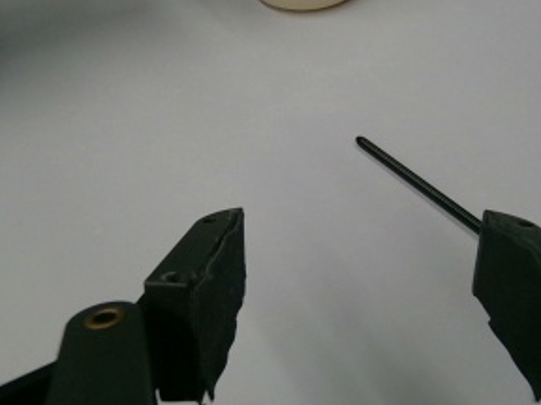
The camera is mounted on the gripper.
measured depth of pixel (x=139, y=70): 31.4 cm.
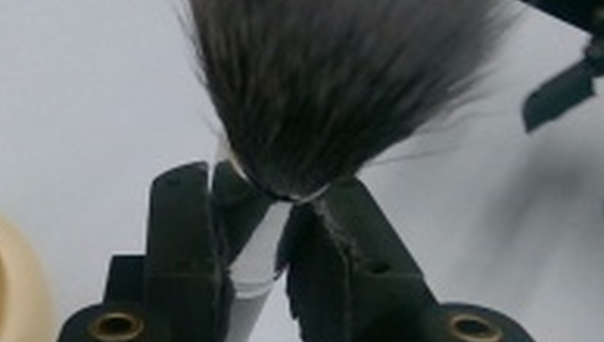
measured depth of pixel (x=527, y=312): 39.1 cm.
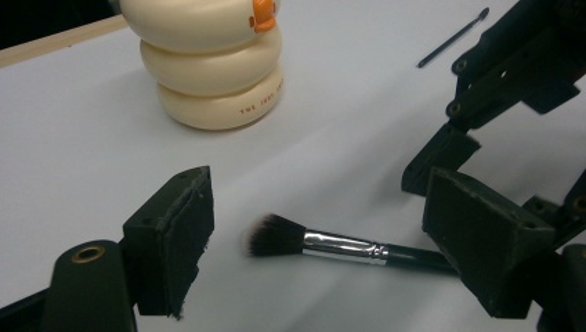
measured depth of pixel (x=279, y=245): 17.5 cm.
